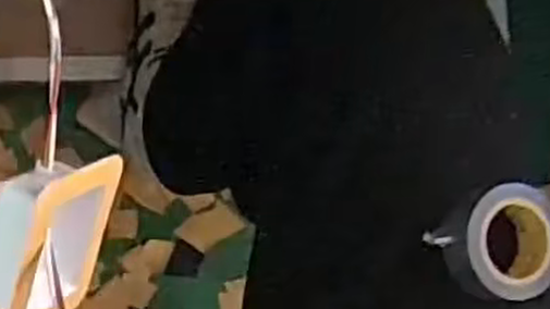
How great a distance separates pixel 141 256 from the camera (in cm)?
95.2

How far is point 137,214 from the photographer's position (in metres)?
0.949

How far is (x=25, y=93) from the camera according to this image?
0.916m

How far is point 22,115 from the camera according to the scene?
36.06 inches

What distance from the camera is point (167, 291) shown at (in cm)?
95.3

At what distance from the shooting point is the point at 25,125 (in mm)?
917

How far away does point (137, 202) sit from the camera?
946mm

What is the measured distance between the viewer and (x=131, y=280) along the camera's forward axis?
0.947m

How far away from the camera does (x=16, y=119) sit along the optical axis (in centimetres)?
91.6
